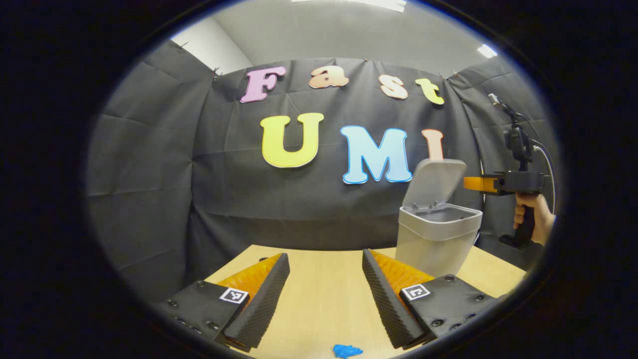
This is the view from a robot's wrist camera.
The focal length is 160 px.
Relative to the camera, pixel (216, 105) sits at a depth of 84cm.
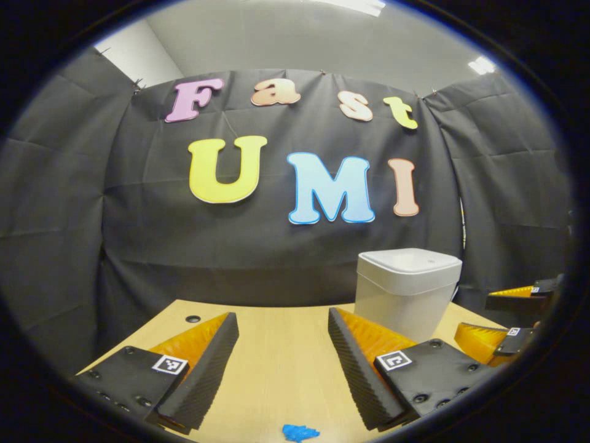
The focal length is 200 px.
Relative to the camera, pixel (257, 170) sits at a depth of 76cm.
